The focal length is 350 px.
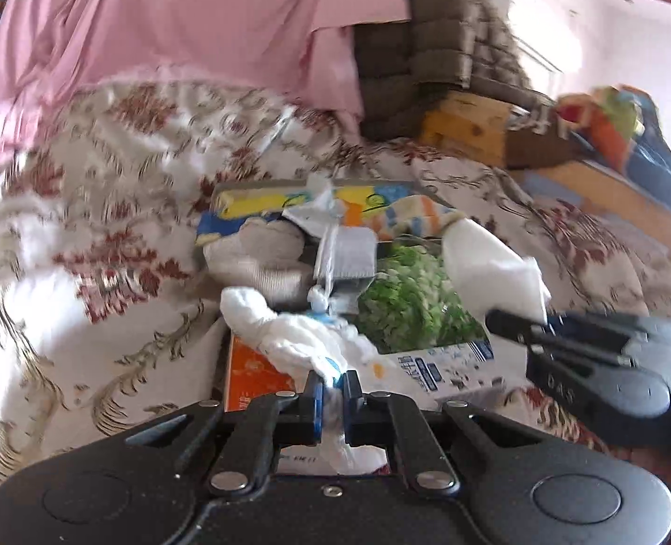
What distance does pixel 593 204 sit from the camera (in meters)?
0.48

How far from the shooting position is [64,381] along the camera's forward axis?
0.19 m

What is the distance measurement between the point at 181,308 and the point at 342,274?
14.9 centimetres

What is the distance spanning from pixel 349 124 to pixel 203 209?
44.0 cm

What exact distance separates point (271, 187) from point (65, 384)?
0.45 m

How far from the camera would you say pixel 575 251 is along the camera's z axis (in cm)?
40.0

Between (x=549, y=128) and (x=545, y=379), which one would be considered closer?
(x=545, y=379)

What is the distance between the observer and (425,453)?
66mm

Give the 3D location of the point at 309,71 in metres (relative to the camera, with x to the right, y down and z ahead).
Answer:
(-0.063, -0.505, 0.777)

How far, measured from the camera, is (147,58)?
68.1 centimetres

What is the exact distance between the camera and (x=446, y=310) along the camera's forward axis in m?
0.31

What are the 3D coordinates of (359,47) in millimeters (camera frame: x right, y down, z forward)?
(62, -589, 776)

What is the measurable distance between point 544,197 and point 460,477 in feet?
1.93

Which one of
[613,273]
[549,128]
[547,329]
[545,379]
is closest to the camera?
[545,379]

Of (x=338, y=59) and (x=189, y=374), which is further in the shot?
(x=338, y=59)

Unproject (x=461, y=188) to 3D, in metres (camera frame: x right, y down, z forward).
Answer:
(0.225, -0.153, 0.591)

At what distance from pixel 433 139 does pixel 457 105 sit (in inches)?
4.36

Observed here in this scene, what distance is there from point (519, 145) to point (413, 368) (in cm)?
55.3

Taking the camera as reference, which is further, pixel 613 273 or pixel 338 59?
pixel 338 59

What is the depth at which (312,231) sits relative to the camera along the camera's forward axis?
0.34 meters

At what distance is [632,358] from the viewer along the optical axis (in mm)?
132

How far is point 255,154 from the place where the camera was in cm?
60.0

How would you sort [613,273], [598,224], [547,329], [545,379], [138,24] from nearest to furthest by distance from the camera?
[545,379] < [547,329] < [613,273] < [598,224] < [138,24]
